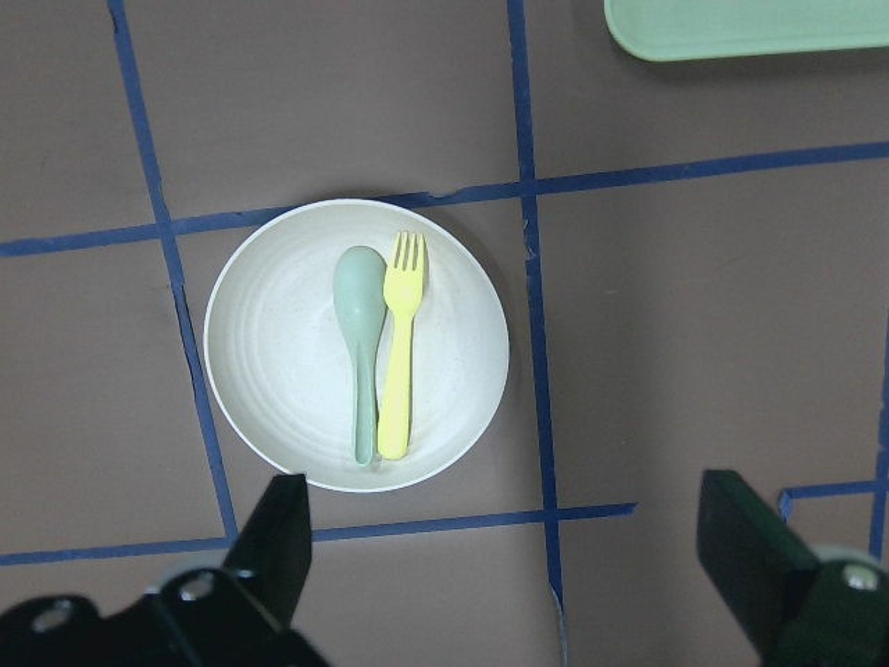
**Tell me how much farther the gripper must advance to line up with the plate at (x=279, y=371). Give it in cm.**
28.7 centimetres

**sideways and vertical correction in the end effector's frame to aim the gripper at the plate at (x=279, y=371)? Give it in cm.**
14.1 centimetres left / 5.0 centimetres down

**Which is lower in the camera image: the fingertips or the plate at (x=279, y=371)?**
the fingertips

